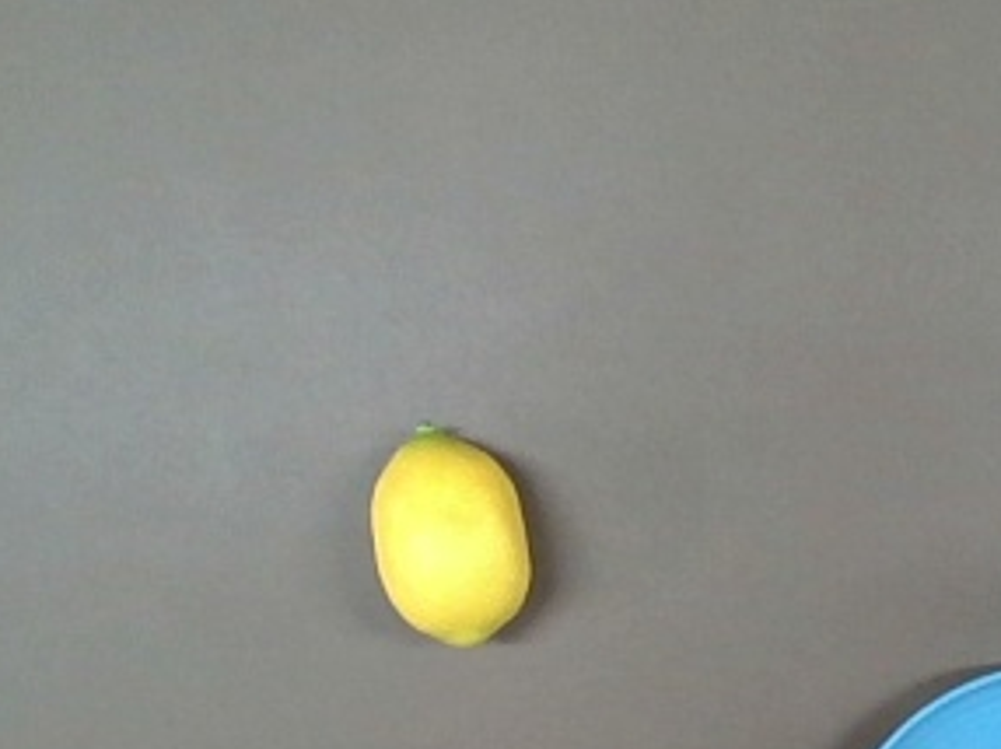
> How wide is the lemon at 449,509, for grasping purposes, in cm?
Around 5.8cm.
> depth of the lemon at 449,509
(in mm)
Around 532mm.
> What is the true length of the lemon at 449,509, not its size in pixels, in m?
Around 0.089m.
